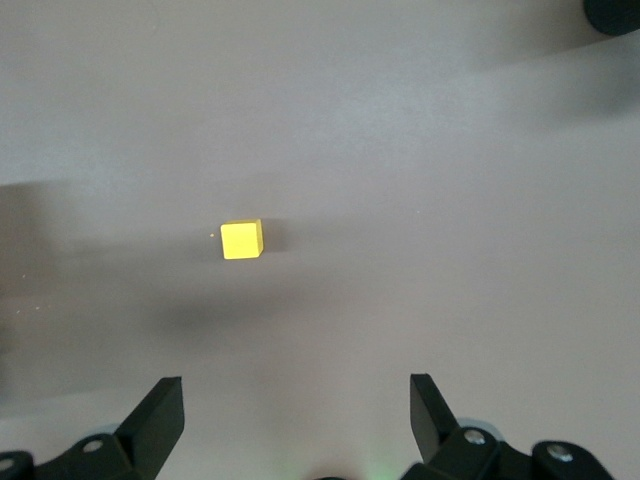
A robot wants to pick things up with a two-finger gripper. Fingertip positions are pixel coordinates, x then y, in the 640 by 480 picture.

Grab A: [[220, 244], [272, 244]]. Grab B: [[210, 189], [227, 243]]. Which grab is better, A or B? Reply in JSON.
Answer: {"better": "A", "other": "finger_hits_object"}

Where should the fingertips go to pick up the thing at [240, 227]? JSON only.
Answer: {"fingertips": [[221, 238], [269, 235]]}

